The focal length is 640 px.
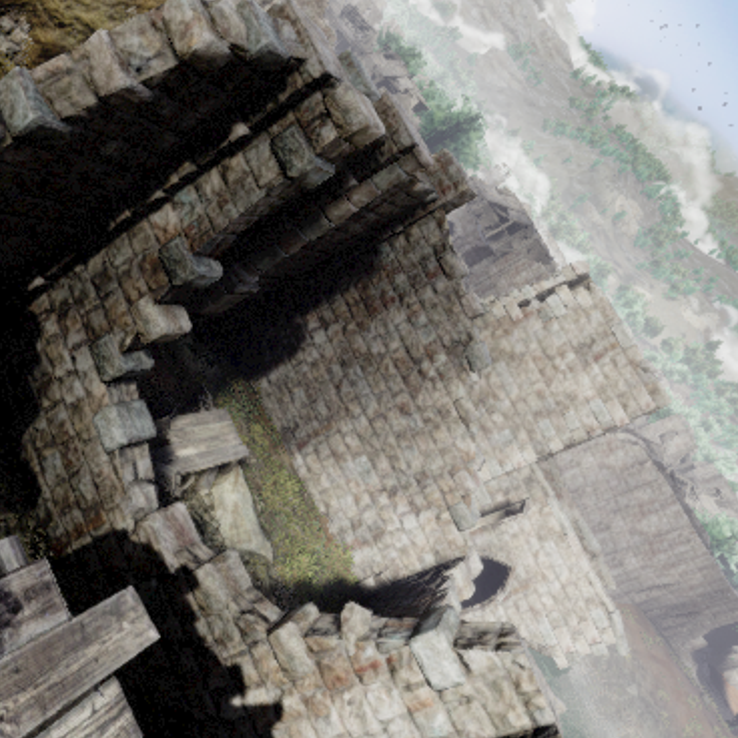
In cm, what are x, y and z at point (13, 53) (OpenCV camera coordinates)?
(-873, -775, 1417)

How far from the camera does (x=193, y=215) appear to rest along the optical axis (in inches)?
368

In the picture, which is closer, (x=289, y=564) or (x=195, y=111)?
(x=195, y=111)

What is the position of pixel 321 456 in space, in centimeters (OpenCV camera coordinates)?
(-146, 246, 1902)

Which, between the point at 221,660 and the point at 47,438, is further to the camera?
the point at 47,438

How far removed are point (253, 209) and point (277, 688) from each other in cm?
688

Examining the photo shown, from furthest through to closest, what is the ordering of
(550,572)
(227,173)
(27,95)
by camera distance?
(550,572)
(227,173)
(27,95)

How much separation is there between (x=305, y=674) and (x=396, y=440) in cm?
943

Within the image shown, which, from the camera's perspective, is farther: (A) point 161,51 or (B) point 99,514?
(B) point 99,514

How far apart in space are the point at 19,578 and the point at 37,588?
0.13 meters

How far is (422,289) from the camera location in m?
17.8

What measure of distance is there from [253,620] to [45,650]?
21.1 feet

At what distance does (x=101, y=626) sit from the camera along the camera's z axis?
153 inches

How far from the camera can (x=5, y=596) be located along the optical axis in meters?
3.44

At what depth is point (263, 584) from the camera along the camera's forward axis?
1521 cm

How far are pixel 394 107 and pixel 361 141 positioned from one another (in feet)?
12.7

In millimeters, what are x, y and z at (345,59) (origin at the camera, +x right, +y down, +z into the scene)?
(-380, -4956, 9798)

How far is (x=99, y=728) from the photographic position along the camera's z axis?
3.56 m

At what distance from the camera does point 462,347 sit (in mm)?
17547

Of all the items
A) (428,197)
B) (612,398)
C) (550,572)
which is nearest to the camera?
(428,197)

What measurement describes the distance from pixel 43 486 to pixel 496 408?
15095 millimetres

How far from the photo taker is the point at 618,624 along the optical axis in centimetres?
2160

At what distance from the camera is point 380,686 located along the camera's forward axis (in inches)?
354
